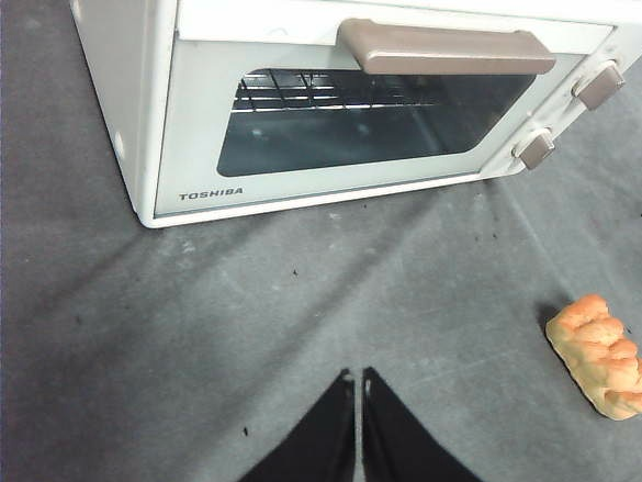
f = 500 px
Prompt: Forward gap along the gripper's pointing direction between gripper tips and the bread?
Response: 224 mm more.

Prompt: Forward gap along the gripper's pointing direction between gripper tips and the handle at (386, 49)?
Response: 131 mm more.

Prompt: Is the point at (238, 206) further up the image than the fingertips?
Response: Yes.

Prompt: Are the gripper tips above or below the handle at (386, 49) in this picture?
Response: In the picture, the gripper tips are below the handle at (386, 49).

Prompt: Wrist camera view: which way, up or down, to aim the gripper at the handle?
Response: Shift up, then it points at the handle.

